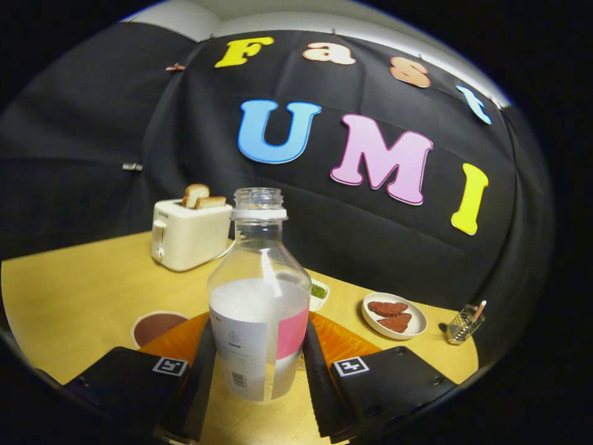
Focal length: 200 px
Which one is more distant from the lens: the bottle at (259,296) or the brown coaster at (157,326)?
The brown coaster
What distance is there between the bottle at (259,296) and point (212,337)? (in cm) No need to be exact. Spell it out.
Five centimetres
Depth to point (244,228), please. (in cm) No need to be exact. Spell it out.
Ten centimetres
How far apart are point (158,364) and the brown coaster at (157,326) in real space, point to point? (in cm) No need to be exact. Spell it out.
Fourteen centimetres
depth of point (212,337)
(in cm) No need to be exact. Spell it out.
Ten centimetres
